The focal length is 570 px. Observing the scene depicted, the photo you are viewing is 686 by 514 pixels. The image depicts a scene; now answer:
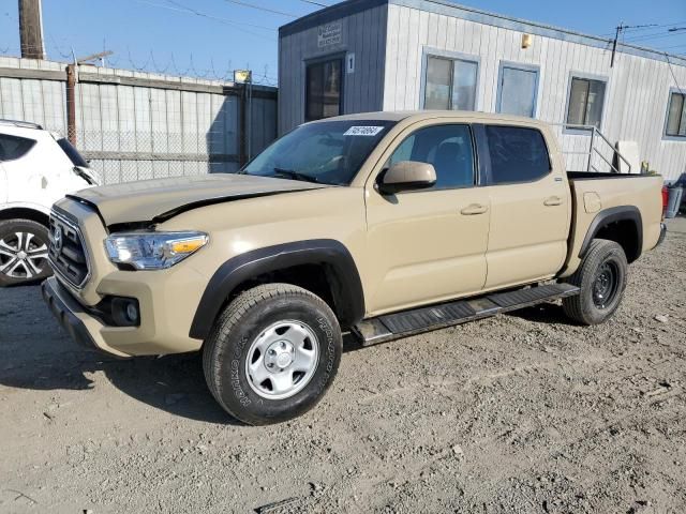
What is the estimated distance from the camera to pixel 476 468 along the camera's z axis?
2.99m

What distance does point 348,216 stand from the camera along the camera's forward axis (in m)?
3.49

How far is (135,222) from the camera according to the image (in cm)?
306

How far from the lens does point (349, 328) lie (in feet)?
12.2

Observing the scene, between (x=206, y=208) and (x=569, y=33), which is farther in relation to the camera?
(x=569, y=33)

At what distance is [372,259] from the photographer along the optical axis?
3.61m

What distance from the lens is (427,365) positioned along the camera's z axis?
169 inches

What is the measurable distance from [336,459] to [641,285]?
18.1ft

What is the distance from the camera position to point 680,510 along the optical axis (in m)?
2.69

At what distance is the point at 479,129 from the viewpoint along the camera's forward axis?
4.36 meters

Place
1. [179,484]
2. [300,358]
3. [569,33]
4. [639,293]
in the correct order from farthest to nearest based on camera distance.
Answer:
[569,33], [639,293], [300,358], [179,484]

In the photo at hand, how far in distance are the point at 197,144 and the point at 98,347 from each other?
10.0m

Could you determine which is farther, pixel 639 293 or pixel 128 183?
pixel 639 293

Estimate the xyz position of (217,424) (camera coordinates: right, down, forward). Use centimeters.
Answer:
(-74, 98, 335)

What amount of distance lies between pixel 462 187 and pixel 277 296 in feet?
5.59

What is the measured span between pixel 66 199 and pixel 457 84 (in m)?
8.73

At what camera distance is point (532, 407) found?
3666mm

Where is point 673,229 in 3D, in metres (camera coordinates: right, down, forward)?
(7.06, -0.58, 12.17)

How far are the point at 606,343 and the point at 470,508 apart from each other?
285cm

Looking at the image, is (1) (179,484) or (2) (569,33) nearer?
(1) (179,484)

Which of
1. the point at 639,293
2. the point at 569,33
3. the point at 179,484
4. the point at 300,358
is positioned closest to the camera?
the point at 179,484

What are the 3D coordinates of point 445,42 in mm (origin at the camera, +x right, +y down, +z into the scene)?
(1876, -3938, 10453)

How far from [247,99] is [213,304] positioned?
34.8 ft
